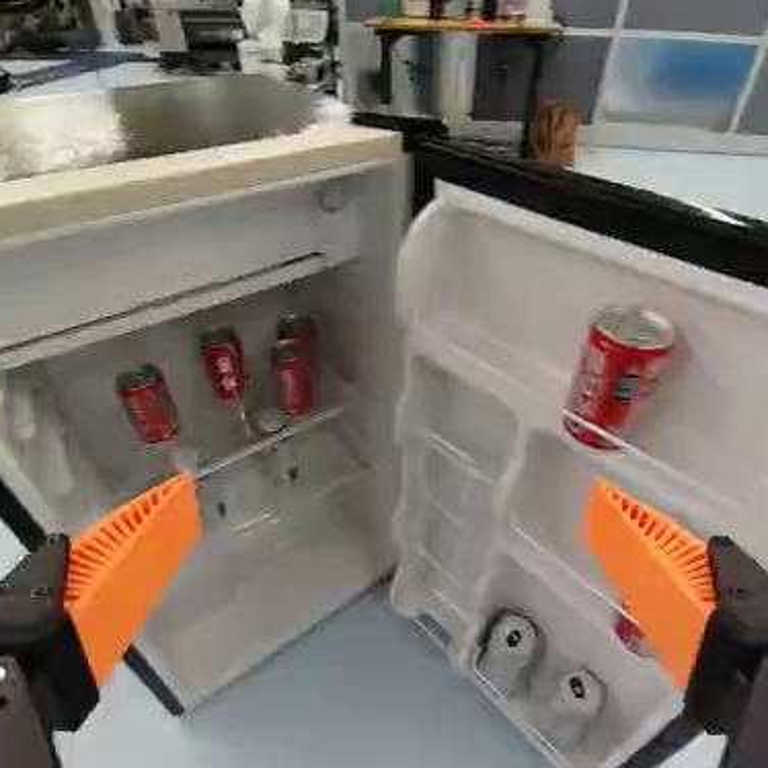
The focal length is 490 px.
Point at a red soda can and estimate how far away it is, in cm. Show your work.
Position in the image: (144, 397)
Endpoints: (133, 369), (163, 439)
Apparent span = sqrt((163 - 133)^2 + (439 - 369)^2) = 76 px
Actual span: about 10.5 cm
Distance = focal length * actual span / apparent span = 490 * 10.5 / 76 = 67.7 cm
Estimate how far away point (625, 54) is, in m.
3.01
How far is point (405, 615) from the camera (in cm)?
85.2
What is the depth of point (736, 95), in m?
3.06
